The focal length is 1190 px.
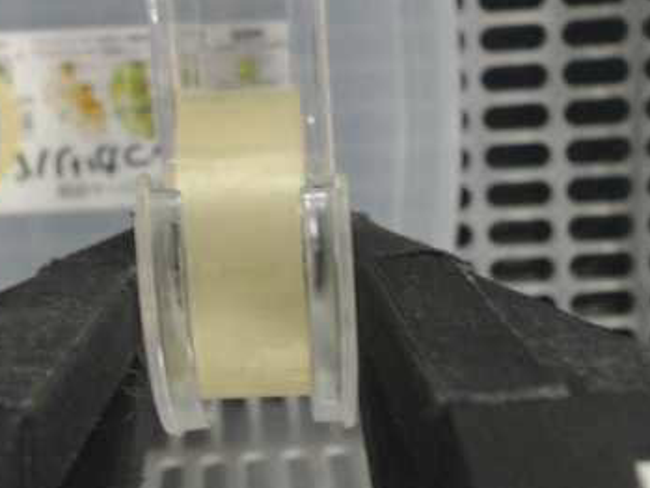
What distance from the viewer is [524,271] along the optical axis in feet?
1.475

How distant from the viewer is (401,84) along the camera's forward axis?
34.6 cm

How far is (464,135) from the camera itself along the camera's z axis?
1.415 feet

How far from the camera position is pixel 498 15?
424 mm

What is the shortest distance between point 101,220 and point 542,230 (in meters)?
0.180

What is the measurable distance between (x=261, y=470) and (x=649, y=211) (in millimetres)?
170

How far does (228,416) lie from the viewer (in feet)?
1.448

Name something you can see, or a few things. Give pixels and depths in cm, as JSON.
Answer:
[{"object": "cream-yellow printed card", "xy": [12, 123], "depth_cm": 33.2}, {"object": "tape dispenser", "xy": [235, 222], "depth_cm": 14.2}]

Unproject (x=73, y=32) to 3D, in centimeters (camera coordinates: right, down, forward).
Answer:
(-7.2, -6.0, 33.5)

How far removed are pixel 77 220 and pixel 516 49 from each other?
18.0cm

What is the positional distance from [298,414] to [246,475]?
1.71 inches

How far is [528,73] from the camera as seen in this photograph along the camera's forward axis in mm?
436

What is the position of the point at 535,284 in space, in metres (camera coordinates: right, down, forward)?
(0.078, 0.015, 0.445)

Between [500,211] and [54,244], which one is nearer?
[54,244]

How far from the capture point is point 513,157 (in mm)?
442

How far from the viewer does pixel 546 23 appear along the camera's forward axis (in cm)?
42.3

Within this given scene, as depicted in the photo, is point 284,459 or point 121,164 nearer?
point 121,164

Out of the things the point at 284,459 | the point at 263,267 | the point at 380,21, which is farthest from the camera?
the point at 284,459
